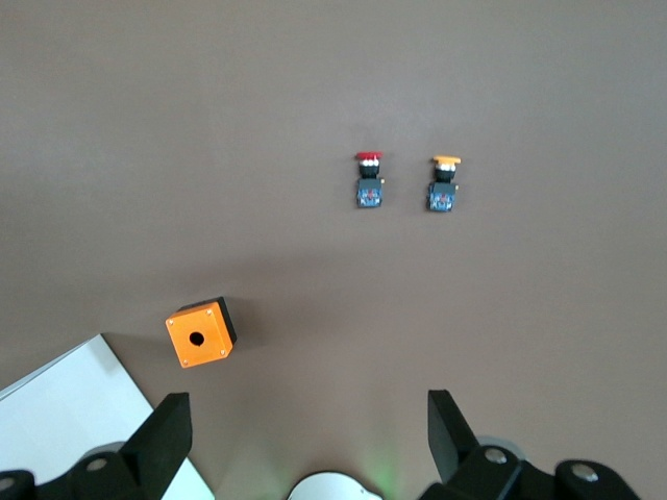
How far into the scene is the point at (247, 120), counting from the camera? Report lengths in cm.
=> 59 centimeters from the camera.
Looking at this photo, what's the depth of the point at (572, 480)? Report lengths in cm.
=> I'd estimate 9 centimeters.
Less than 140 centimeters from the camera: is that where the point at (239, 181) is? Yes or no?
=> yes
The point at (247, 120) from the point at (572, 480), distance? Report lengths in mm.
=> My estimate is 582 millimeters.
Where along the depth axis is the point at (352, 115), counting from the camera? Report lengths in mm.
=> It's 587 millimeters away.
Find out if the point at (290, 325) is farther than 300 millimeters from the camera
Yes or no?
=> yes
